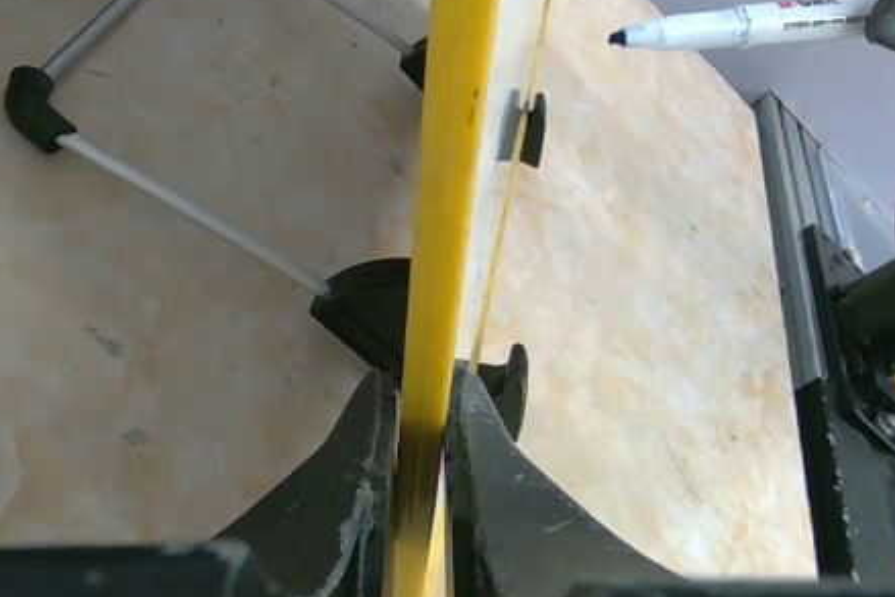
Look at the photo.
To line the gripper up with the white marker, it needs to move nine centimetres to the right.
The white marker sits twenty-one centimetres from the camera.
